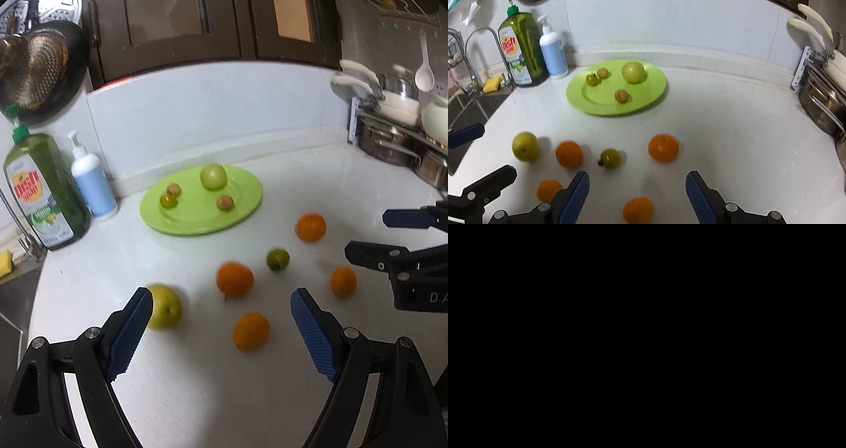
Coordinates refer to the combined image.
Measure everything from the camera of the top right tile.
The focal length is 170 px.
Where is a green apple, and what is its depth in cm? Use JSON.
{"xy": [632, 72], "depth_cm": 34.3}
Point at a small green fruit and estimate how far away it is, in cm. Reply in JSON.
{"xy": [609, 158], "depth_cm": 21.7}
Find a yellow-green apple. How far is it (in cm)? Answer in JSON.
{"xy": [525, 146], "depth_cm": 21.5}
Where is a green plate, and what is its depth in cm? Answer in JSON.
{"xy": [594, 100], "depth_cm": 33.6}
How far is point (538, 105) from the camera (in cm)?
34.7
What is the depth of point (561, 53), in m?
0.383
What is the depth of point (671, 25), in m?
0.365
